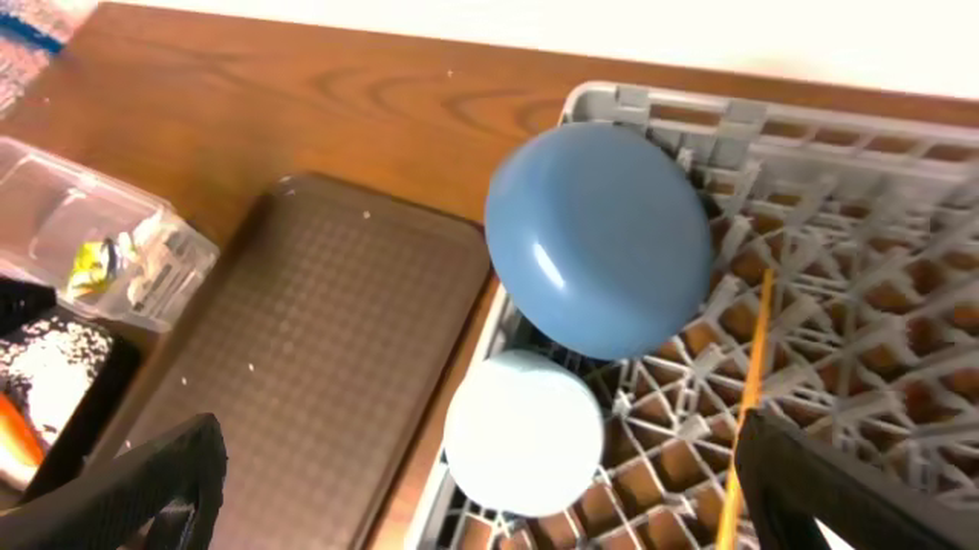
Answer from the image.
[request] For a two-finger grasp, how wide is the cup seen at column 523, row 433?
[reply] 11.3 cm
[request] How far is the cup seen at column 523, row 433 from me, looking through this camera?
[reply] 32.7 cm
